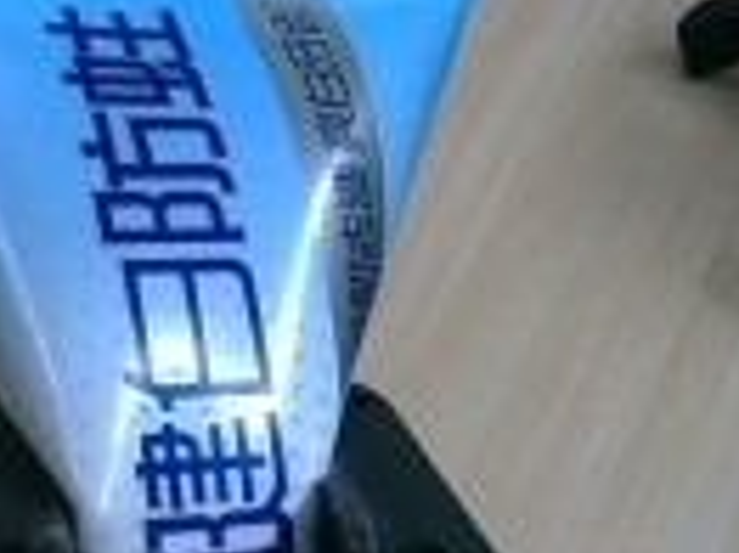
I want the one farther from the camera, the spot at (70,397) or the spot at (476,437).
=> spot at (476,437)
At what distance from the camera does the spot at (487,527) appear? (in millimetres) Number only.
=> 276
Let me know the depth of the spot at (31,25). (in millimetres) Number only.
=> 87
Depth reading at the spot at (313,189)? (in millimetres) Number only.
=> 91
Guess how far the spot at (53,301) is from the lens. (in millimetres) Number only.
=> 82
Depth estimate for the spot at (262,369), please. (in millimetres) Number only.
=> 86
